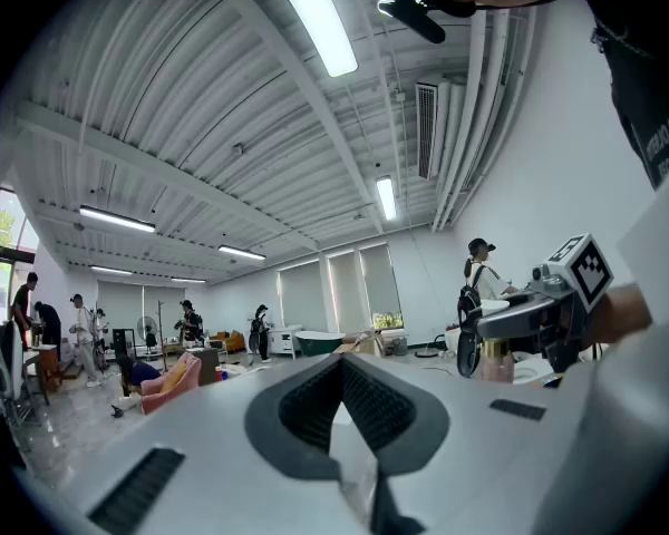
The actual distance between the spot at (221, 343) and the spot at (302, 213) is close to 428 cm.
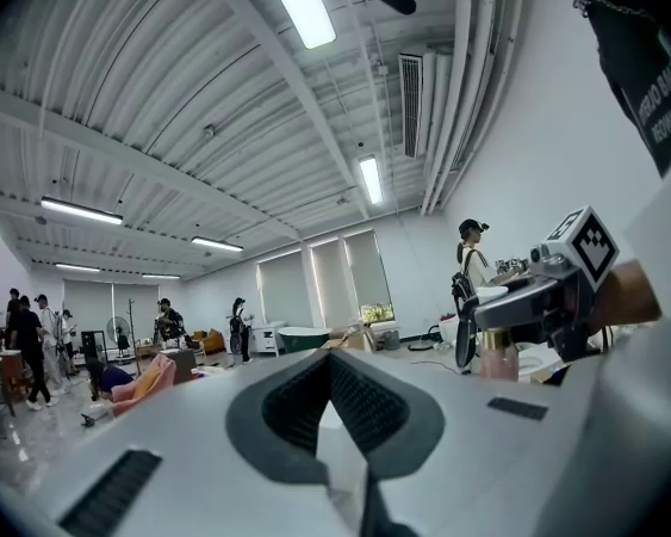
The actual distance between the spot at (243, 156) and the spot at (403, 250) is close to 339 cm.
